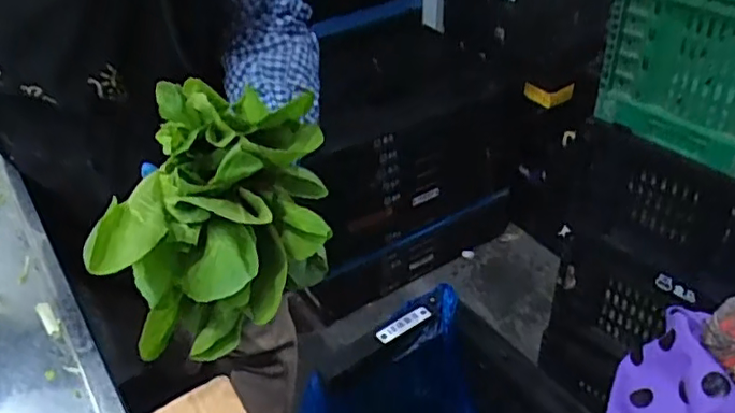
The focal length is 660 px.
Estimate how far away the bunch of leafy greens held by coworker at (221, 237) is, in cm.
45.7
